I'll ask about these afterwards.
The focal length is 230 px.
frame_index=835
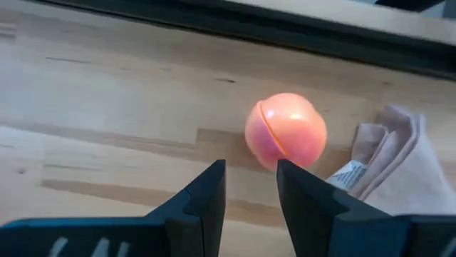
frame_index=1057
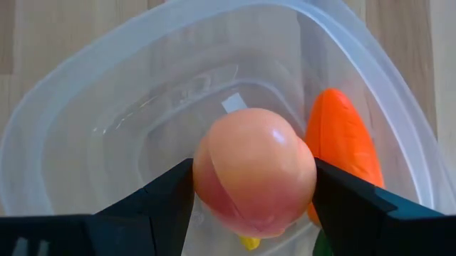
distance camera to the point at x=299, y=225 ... 14.0 centimeters
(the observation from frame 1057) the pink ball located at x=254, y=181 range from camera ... 8.2 centimeters
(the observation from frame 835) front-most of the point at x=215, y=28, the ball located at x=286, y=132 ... The ball located at x=286, y=132
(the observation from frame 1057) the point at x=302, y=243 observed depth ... 14.0 centimeters
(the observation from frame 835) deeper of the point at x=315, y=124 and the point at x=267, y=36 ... The point at x=267, y=36
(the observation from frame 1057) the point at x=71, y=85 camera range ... 14.1 centimeters
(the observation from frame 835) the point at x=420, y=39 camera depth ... 16.9 centimeters
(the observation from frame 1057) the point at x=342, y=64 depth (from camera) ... 14.8 centimeters
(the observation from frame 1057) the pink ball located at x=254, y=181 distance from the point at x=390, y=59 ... 13.2 centimeters
